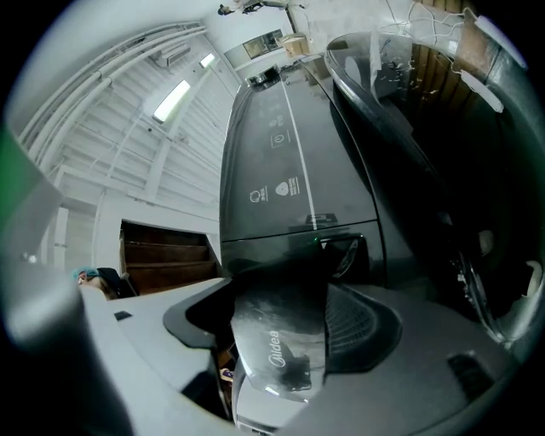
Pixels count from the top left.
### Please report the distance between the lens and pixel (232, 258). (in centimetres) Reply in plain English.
The z-distance from the camera to pixel (232, 258) is 10.4 cm.

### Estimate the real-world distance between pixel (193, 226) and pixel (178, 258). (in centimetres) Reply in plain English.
The segment joining pixel (193, 226) and pixel (178, 258) has a length of 48.9 cm.

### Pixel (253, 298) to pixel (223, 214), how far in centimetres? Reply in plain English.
The segment joining pixel (253, 298) and pixel (223, 214) has a length of 7.8 cm.

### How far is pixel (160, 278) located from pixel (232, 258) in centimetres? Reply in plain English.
Taking depth into account, pixel (160, 278) and pixel (232, 258) are 151.9 cm apart.

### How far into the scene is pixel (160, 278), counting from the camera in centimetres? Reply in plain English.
Pixel (160, 278) has a depth from the camera of 96.3 cm.

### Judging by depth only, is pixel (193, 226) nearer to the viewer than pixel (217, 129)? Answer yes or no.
yes

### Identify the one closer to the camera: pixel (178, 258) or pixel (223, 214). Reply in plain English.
Between pixel (178, 258) and pixel (223, 214), the one that comes first in depth is pixel (223, 214).

